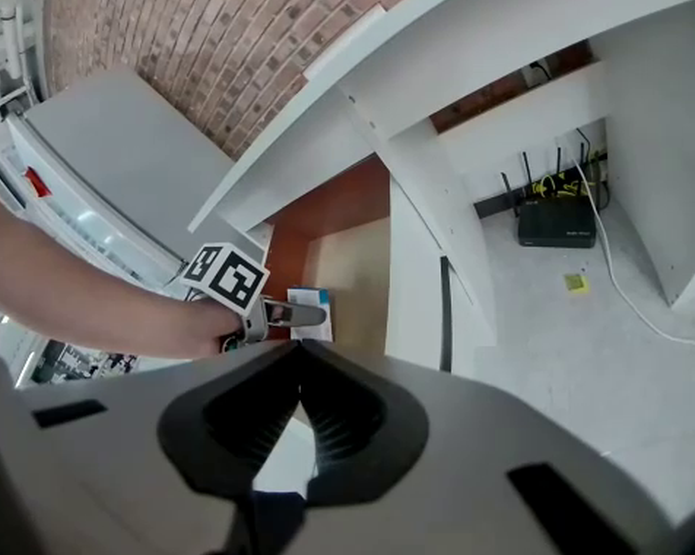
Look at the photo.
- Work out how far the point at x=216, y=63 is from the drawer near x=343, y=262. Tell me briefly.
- Around 86.0 cm.
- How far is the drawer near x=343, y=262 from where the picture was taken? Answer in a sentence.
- The camera is 41.9 cm from the drawer near x=343, y=262.
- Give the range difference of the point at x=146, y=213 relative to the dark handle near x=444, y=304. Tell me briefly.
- Something like 17.4 cm.
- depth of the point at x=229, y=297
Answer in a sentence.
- I'd estimate 21.4 cm.
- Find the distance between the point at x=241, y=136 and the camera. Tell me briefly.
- 74.9 cm from the camera.
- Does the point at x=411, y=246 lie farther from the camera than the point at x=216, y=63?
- No.
